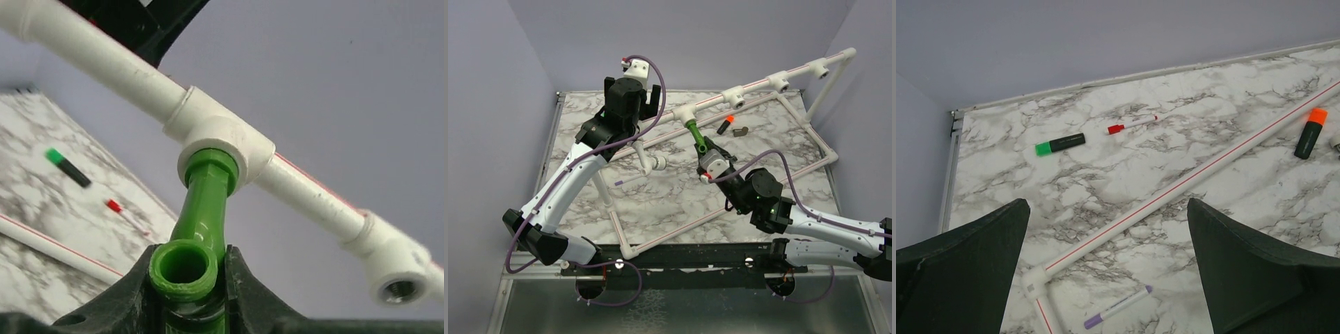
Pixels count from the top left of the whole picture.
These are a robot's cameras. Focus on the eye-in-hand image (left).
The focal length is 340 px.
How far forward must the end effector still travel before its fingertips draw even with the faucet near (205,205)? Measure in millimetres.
roughly 12 millimetres

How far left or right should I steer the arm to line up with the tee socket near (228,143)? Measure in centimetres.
right: 1.6 centimetres

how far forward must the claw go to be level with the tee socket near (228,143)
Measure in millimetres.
roughly 52 millimetres

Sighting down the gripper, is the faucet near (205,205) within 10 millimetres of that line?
no

